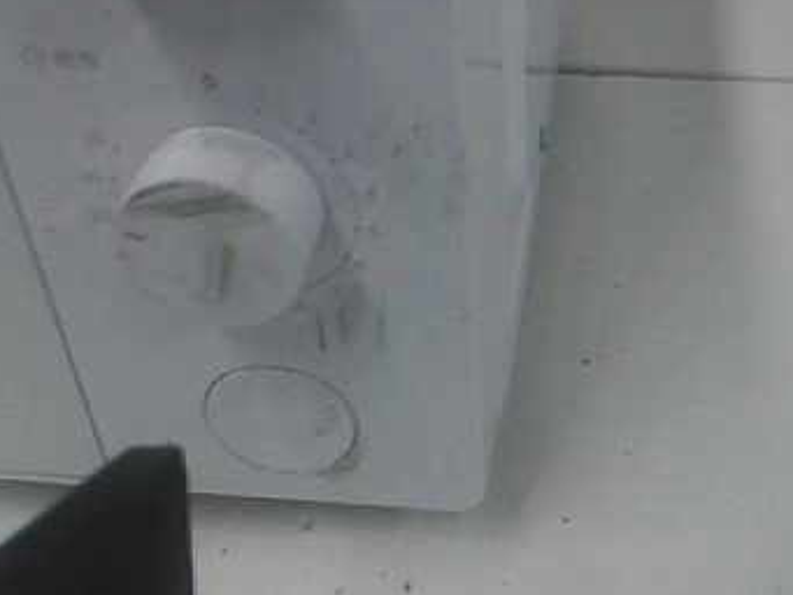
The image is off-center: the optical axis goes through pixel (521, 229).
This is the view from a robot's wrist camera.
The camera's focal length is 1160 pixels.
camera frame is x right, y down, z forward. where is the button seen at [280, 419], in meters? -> (-0.056, 0.045, 0.270)
